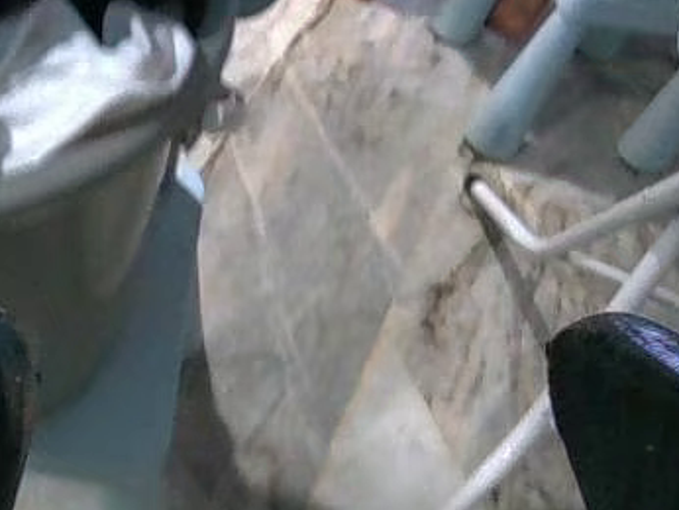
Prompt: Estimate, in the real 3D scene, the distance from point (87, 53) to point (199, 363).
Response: 605mm

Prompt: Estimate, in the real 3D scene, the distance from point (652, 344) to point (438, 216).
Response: 954mm

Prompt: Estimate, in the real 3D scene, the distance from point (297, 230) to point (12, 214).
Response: 712mm

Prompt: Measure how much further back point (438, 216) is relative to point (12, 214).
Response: 782mm

